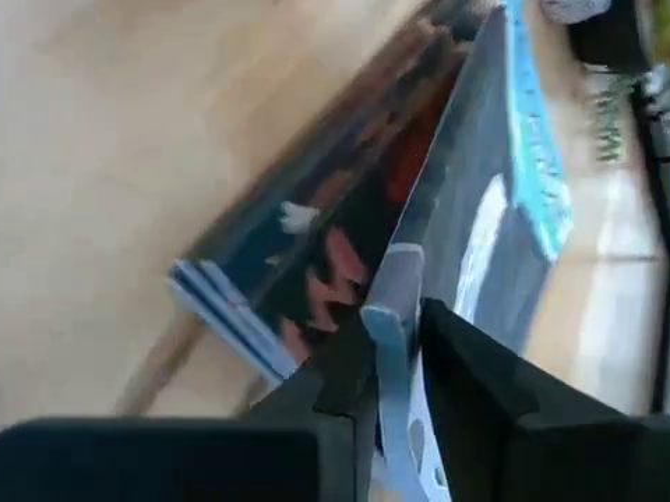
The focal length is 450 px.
Camera-to-point (39, 244) range?

11.3 centimetres

does point (233, 321) exceed 20 centimetres in distance from the camera
Yes or no?

No

whether point (147, 370) is farther from the viewer than point (522, 92)
Yes or no?

No

